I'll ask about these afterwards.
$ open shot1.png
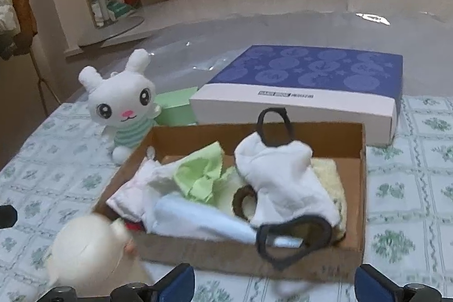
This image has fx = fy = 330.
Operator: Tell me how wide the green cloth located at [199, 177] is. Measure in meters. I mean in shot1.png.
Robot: It's about 0.062 metres across.
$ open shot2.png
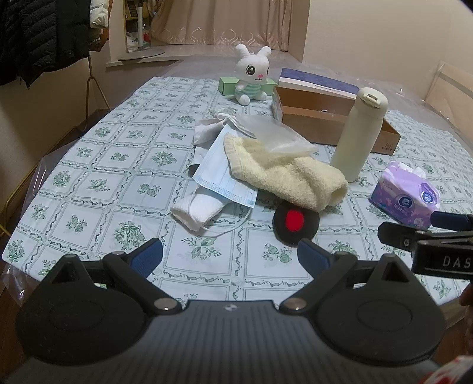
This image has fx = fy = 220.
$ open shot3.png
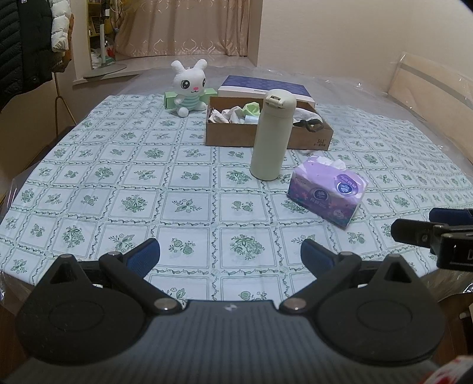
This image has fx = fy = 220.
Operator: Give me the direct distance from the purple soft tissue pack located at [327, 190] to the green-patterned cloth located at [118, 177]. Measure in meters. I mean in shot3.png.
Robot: I'd say 0.410 metres.
